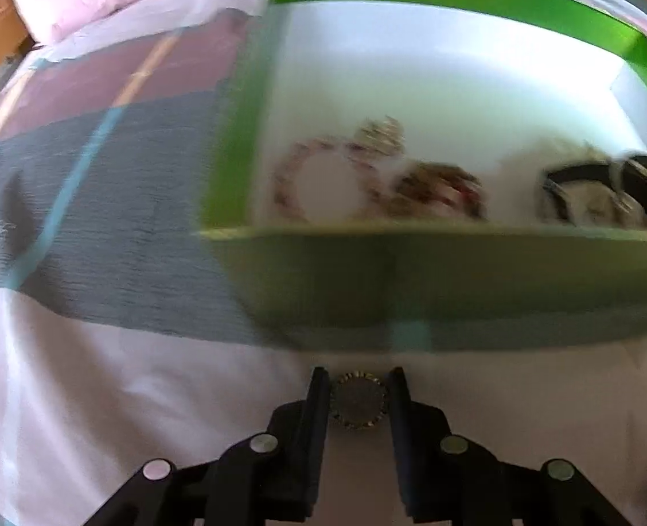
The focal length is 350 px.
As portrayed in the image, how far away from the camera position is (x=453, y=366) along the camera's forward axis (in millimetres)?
125

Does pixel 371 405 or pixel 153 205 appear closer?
pixel 371 405

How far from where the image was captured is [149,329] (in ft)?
0.453

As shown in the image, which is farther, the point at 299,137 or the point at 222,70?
the point at 222,70

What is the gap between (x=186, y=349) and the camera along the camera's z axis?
134mm

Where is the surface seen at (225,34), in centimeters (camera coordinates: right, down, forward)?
(-8.6, -19.1, 24.2)

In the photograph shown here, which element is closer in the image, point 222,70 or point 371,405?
point 371,405

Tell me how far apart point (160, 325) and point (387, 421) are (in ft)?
0.330

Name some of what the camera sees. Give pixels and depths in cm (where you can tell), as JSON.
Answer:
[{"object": "green box", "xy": [471, 291], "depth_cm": 10.4}, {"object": "bed", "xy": [98, 383], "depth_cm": 12.7}, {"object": "small beaded ring", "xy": [358, 404]}]

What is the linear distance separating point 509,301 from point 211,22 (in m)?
0.326

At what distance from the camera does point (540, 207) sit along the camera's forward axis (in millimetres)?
155

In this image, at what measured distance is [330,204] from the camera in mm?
157

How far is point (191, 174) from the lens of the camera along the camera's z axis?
0.570 feet

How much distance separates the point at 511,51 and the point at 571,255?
215 millimetres

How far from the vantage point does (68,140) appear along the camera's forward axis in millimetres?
205

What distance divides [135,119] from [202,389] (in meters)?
0.184

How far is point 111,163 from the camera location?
18.6 cm

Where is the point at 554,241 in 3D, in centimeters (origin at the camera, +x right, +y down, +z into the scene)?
(5.5, -0.6, 7.1)
